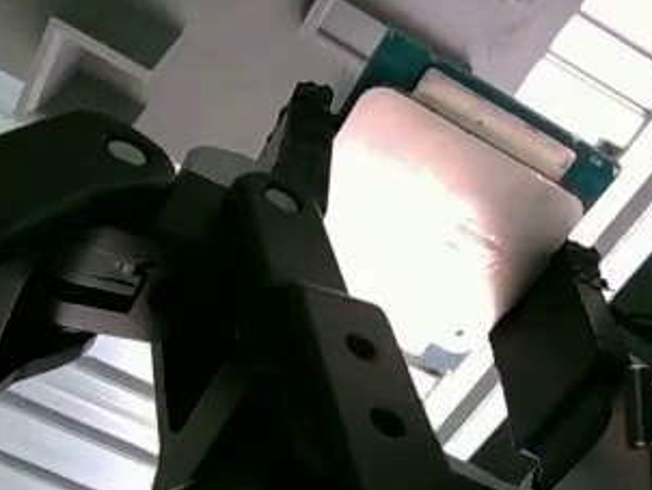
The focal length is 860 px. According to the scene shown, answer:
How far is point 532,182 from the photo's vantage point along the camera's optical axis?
0.137 m

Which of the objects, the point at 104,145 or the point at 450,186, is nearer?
the point at 104,145

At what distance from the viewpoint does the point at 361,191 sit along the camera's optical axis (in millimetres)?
140

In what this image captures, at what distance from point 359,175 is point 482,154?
0.020 m

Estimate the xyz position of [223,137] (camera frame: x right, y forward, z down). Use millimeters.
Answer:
(-37, 316, -39)

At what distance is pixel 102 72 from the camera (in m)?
0.303

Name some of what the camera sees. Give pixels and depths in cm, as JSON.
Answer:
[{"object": "cpu", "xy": [458, 195], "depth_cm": 13.9}]

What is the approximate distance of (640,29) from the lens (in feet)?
0.938

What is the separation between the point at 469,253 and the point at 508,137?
0.021m

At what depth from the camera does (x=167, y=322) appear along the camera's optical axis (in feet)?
0.356

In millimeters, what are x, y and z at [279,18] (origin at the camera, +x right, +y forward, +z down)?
(-15, 291, -76)

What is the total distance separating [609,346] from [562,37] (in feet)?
0.619

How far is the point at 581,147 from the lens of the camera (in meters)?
0.139

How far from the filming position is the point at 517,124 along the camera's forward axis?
13.7 centimetres

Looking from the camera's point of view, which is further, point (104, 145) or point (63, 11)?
point (63, 11)

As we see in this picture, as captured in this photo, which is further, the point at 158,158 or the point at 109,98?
the point at 109,98

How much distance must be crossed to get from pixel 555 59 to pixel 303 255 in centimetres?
22.2

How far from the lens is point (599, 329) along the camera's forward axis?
0.130 meters
